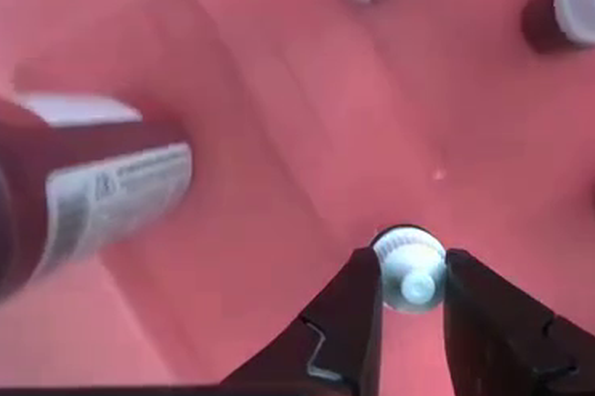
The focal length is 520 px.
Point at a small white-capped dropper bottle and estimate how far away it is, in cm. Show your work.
Position in the image: (408, 265)
Endpoints: (408, 226), (408, 311)
Size in pixels = 311 - 226 = 85 px
True size ≈ 1.8 cm
Distance = focal length * true size / size in pixels = 520 * 1.8 / 85 = 11.0 cm
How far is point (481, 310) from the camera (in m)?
0.082
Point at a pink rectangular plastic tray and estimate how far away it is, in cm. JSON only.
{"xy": [262, 95], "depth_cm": 14.5}
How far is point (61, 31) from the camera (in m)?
0.142
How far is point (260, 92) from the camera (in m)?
0.145
